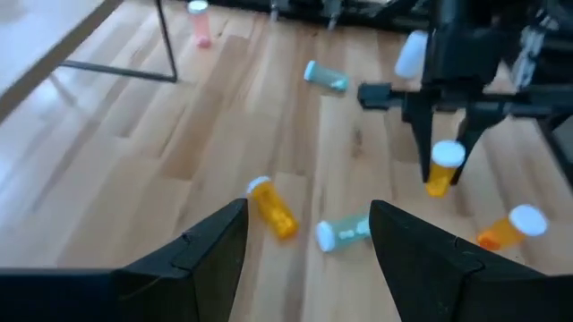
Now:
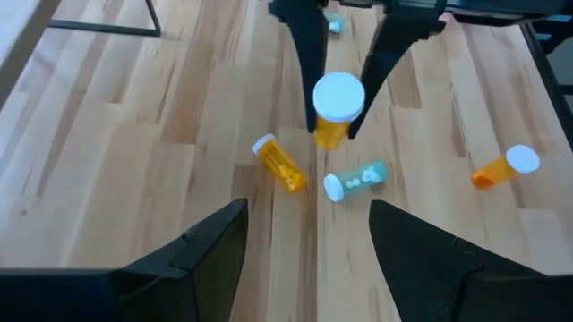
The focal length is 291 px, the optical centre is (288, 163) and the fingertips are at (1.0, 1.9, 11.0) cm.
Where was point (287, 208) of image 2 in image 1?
[276, 253]
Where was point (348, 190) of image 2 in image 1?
[341, 241]
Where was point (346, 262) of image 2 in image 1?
[332, 308]
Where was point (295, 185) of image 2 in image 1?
[286, 230]
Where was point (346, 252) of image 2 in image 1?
[333, 300]
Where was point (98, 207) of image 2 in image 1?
[85, 231]
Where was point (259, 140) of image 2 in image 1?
[253, 182]
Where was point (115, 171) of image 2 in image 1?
[109, 199]
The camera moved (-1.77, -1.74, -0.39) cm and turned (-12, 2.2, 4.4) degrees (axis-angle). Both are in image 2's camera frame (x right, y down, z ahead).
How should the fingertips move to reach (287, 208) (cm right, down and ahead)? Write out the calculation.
Match in image 1: (276, 253)
Lens distortion: small
Corrected for the turn = (276, 253) rotated by (12, -2.2, -4.4) degrees = (270, 191)
Disparity in x = 270 - 287 = -17 px
Pixels from centre = 270 - 288 = -18 px
Depth = (focal length * move right - pixels from centre * move ahead) / disparity = (291 * (-1.77) - (-18) * (-0.39)) / (-17) = (-515.07 - 7.02) / (-17) = -522.09 / (-17) = 30.7 cm
Right of the camera = (x - centre x) * depth / focal length = (287 - 288) * 30.7 / 291 = -0.1 cm
Down from the camera = (y - centre y) * depth / focal length = (208 - 163) * 30.7 / 291 = 4.7 cm
Offset = (right, down, depth) - fingertips = (-0.1, 4.7, 30.7) - (1.0, 1.9, 11.0) = (-1.1, 2.8, 19.7) cm
Between the fingers? no
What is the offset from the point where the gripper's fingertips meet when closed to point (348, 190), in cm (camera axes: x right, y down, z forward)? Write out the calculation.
Match in image 1: (341, 241)
Lens distortion: small
Corrected for the turn = (341, 241) rotated by (12, -2.2, -4.4) degrees = (331, 174)
Disparity in x = 331 - 348 = -17 px
Pixels from centre = 331 - 288 = 43 px
Depth = (focal length * move right - pixels from centre * move ahead) / disparity = (291 * (-1.77) - 43 * (-0.39)) / (-17) = (-515.07 - (-16.77)) / (-17) = -498.3 / (-17) = 29.3 cm
Right of the camera = (x - centre x) * depth / focal length = (348 - 288) * 29.3 / 291 = 6.0 cm
Down from the camera = (y - centre y) * depth / focal length = (190 - 163) * 29.3 / 291 = 2.7 cm
Offset = (right, down, depth) - fingertips = (6.0, 2.7, 29.3) - (1.0, 1.9, 11.0) = (5.0, 0.8, 18.3) cm
Between the fingers? no
